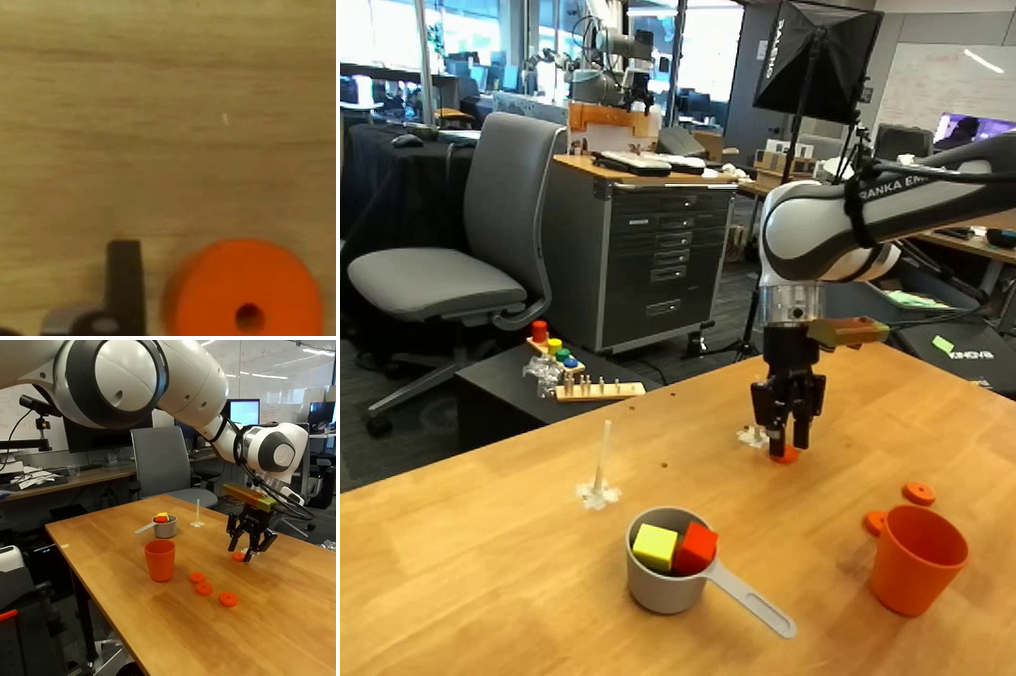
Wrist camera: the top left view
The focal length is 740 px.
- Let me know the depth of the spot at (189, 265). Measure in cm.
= 17
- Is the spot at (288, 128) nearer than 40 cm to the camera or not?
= yes
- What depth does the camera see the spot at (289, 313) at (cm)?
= 17
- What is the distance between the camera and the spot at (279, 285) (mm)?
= 171
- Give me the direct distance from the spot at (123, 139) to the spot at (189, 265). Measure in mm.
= 34
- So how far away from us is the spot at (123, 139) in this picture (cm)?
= 18
